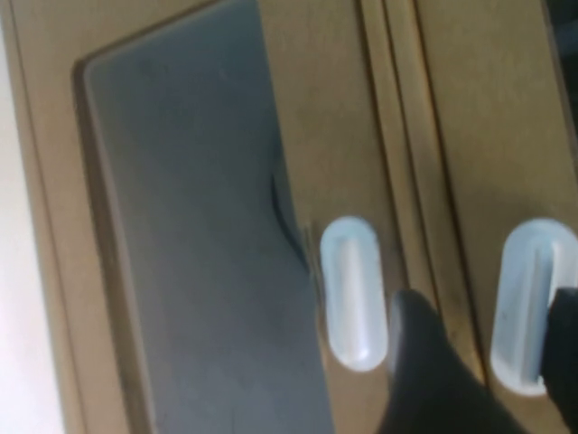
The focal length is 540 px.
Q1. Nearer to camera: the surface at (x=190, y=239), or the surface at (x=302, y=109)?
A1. the surface at (x=302, y=109)

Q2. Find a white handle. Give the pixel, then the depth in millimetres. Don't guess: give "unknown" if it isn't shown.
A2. (x=533, y=299), 122 mm

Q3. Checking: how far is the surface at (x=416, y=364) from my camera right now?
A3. 72 mm

